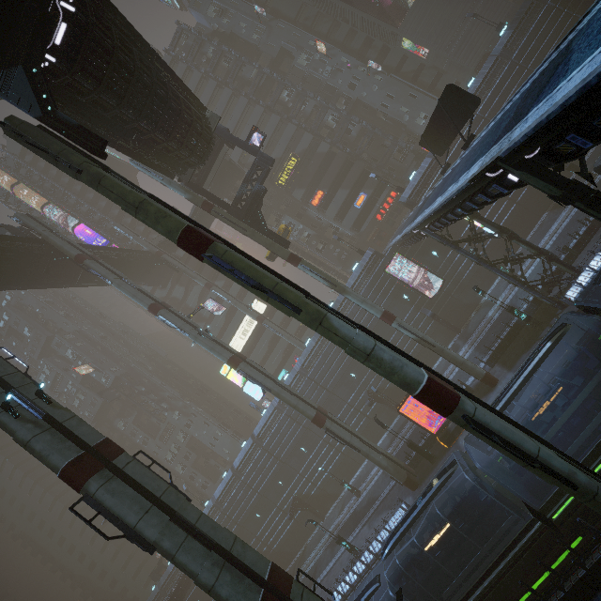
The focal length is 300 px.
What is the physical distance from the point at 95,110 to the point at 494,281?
38.4 metres

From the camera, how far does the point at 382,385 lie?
37.2m

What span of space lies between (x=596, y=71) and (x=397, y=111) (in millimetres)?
49303

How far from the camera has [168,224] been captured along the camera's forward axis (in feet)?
32.7

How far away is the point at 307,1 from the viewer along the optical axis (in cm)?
4778

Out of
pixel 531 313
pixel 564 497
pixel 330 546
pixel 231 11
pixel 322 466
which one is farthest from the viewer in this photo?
pixel 231 11

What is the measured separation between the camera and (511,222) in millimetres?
33188

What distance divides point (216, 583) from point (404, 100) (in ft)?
186

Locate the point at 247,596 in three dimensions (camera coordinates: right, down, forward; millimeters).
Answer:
(-1946, 10868, 11023)

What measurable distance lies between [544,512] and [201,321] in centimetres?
4997

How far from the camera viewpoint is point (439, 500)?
73.6 feet

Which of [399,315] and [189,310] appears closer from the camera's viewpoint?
[399,315]

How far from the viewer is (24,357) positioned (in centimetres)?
6481

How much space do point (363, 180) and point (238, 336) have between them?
3230 cm

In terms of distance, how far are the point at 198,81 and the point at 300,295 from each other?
54.4 m

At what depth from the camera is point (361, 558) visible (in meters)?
25.1

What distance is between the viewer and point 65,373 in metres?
59.7

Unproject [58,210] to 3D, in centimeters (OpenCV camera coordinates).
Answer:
(-4609, -1709, 5728)

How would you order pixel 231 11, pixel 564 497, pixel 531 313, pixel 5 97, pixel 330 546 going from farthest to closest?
pixel 231 11 > pixel 330 546 > pixel 531 313 > pixel 564 497 > pixel 5 97

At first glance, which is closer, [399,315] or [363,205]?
[399,315]

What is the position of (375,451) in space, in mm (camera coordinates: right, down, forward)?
(6506, 13135, 26188)

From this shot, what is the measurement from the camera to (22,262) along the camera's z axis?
28.8 m
